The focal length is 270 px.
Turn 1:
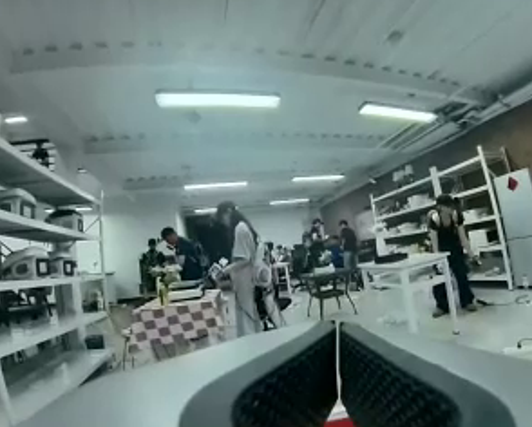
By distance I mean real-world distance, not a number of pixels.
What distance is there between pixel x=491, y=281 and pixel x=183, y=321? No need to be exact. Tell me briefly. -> The distance of pixel x=491, y=281 from pixel x=183, y=321 is about 4.2 m.
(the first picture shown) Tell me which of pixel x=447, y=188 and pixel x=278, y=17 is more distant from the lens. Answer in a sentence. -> Of pixel x=447, y=188 and pixel x=278, y=17, the one sitting further away is pixel x=447, y=188.
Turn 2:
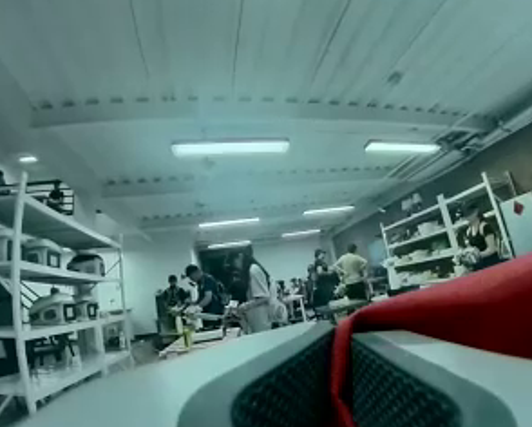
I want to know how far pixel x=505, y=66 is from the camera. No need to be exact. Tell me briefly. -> Along the camera's viewing axis, pixel x=505, y=66 is 2.1 m out.
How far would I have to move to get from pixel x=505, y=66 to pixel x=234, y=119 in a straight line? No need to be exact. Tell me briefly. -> As the crow flies, pixel x=505, y=66 to pixel x=234, y=119 is 3.2 m.
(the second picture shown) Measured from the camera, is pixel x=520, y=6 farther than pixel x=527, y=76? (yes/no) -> no
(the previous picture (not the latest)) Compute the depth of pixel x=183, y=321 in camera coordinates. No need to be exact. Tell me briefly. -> In camera coordinates, pixel x=183, y=321 has a depth of 2.0 m.
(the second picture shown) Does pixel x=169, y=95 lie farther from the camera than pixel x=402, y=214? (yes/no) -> no
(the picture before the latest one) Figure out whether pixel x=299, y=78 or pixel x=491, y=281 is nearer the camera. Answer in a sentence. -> In the comparison between pixel x=491, y=281 and pixel x=299, y=78, the closer to the camera is pixel x=299, y=78.
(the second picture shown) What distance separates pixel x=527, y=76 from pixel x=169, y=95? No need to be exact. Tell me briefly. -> distance from pixel x=527, y=76 to pixel x=169, y=95 is roughly 4.3 m
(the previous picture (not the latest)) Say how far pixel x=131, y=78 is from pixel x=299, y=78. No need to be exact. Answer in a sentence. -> Pixel x=299, y=78 lies at a distance from pixel x=131, y=78 of about 1.8 m.
